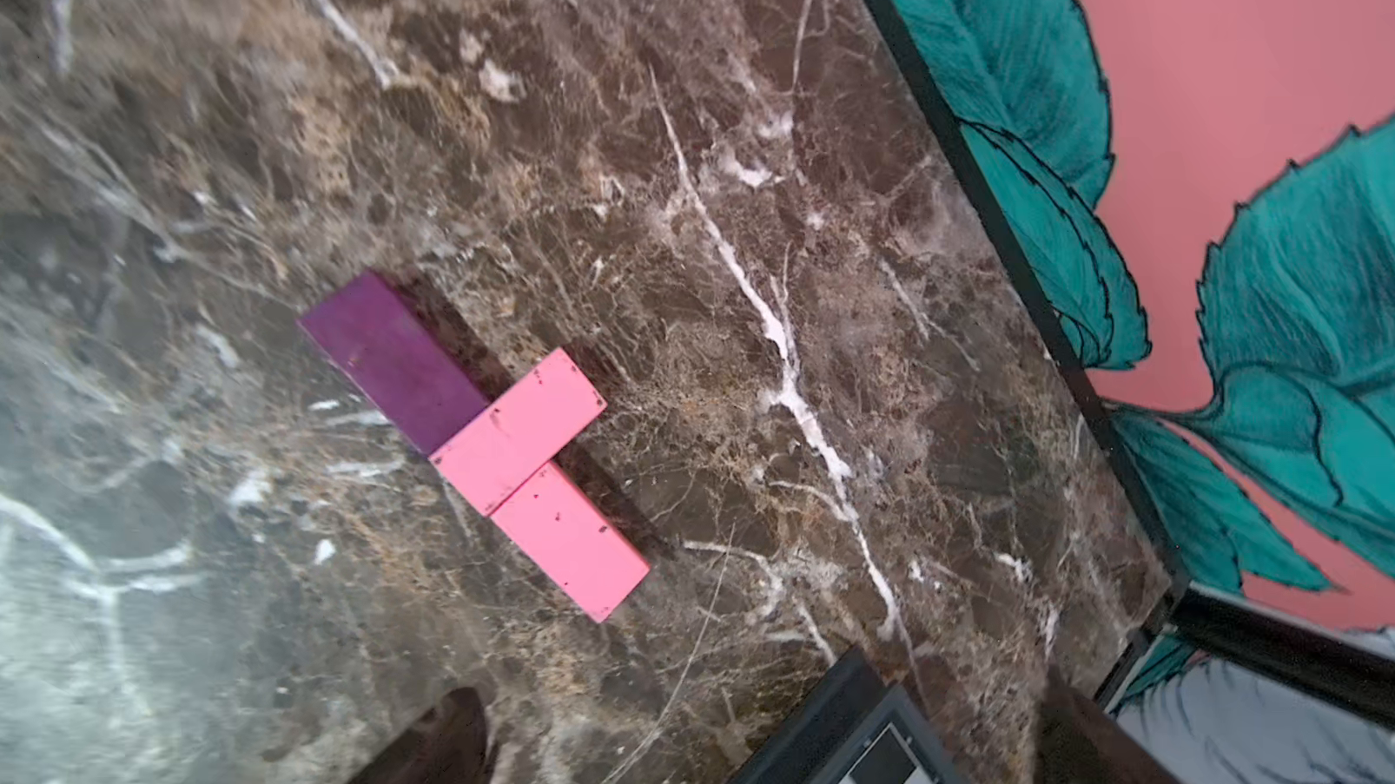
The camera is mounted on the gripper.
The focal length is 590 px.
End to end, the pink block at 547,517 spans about 2.4 in.
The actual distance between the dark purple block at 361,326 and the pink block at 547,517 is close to 3.6 in.
